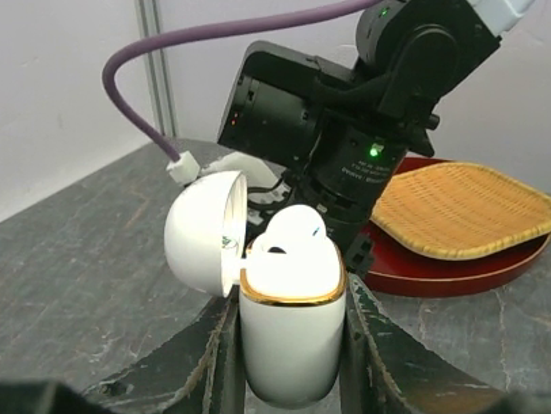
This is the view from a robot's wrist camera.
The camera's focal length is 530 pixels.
Operator: Which one is farther, camera-wise: point (194, 402) or point (322, 375)?
Robot: My answer is point (322, 375).
Operator: Do you think point (63, 12) or point (277, 401) is closer to the camera?
Robot: Point (277, 401) is closest.
Operator: Which is at less depth: point (532, 84) or point (388, 156)?
Robot: That would be point (388, 156).
Operator: What's the distance to point (107, 116) from the camera position?
Robot: I'd estimate 891 millimeters.
